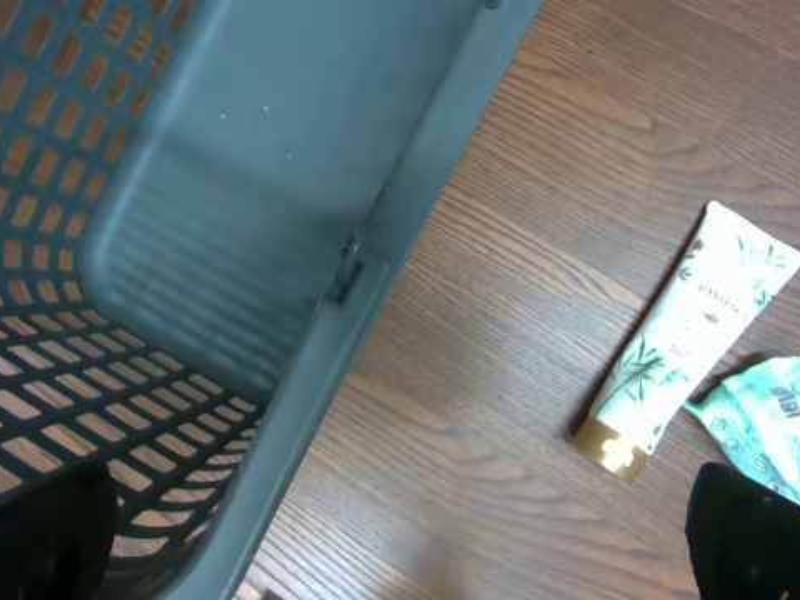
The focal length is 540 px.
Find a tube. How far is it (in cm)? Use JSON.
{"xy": [737, 265], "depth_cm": 39.0}
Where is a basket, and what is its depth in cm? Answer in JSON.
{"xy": [155, 165], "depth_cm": 46.4}
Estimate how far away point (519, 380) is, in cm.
42.5
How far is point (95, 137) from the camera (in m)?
0.42
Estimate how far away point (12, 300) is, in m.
0.38
